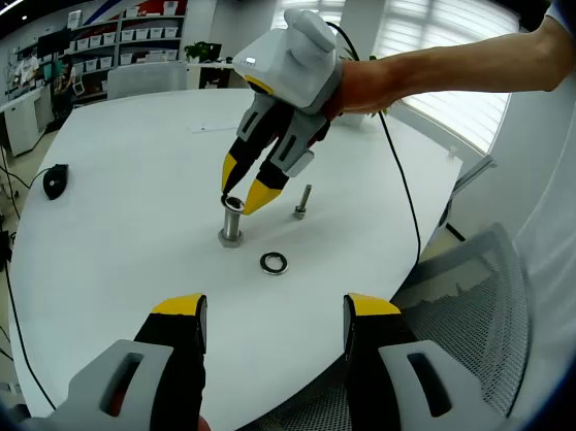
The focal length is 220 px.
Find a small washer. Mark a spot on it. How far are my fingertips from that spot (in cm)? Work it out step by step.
Where the fingertips would meet: pixel (274, 304), depth ≈ 11.6 cm
Small washer: pixel (268, 269), depth ≈ 26.5 cm
Forward = object depth - fingertip depth = 26.5 - 11.6 = 14.9 cm
Right of the fingertips ≈ -0.3 cm
Down from the fingertips ≈ 2.6 cm
Total distance = √(forward² + right² + down²) = √(14.9² + (-0.3)² + 2.6²) = 15.1 cm
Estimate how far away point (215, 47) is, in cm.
300.4
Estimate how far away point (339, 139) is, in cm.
73.1
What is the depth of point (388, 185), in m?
0.526
